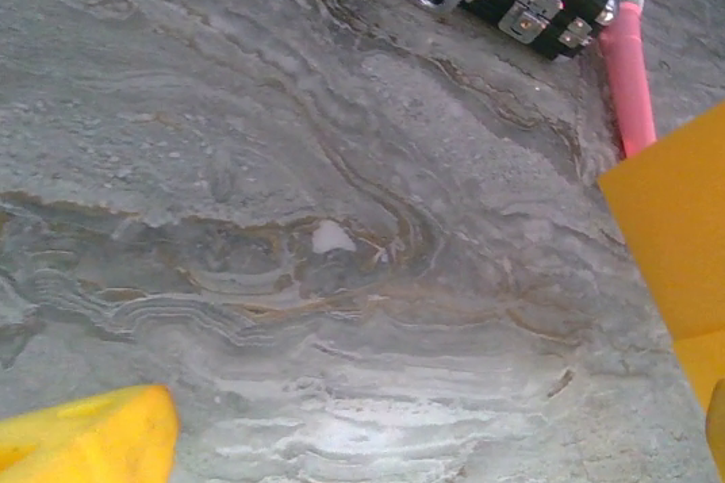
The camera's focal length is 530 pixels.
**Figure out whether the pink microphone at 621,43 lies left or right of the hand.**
right

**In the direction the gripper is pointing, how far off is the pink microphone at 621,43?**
14.3 inches

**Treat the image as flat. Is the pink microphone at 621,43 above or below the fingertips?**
above

